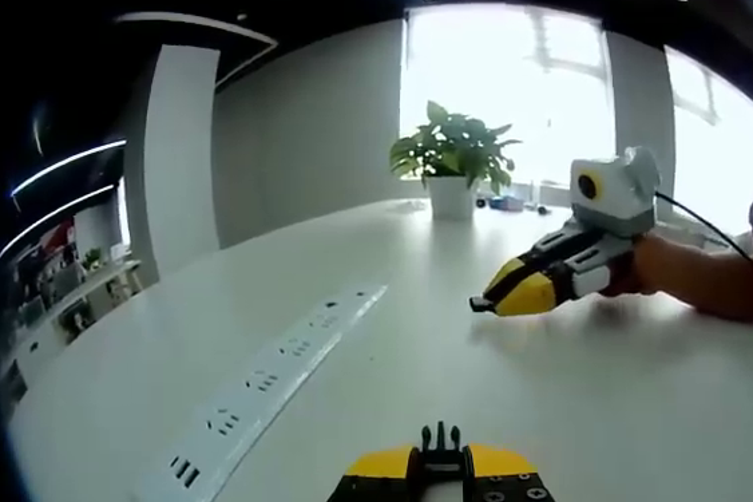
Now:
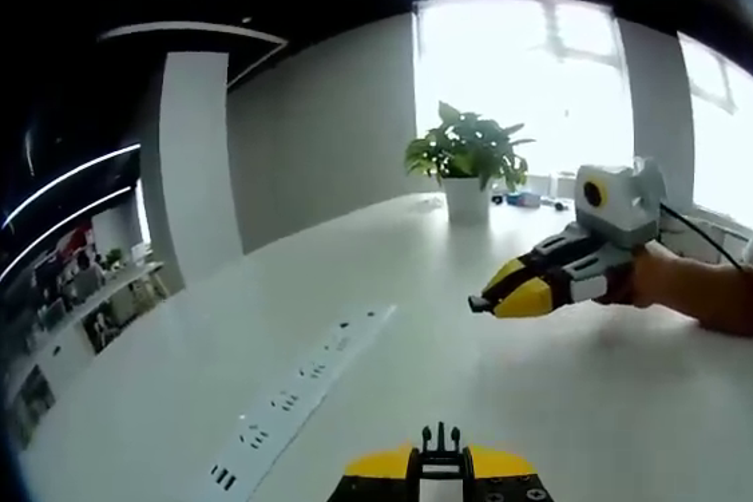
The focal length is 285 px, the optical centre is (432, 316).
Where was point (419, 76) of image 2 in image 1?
[406, 82]
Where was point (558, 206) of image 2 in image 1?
[541, 210]
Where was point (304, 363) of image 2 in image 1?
[284, 342]
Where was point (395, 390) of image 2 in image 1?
[388, 370]
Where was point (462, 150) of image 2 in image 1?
[450, 148]
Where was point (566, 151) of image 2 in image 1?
[547, 160]
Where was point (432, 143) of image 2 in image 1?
[419, 143]
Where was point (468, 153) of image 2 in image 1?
[456, 151]
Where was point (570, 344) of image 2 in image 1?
[571, 327]
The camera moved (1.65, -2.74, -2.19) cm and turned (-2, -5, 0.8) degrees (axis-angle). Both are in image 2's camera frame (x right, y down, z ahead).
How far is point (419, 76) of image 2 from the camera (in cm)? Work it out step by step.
Match in image 1: (406, 82)
Lens distortion: too large to triangulate
Depth by eye ~ 167.6 cm
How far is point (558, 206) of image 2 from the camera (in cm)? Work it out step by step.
Match in image 1: (541, 210)
Lens distortion: too large to triangulate
Depth by eye ~ 100.2 cm
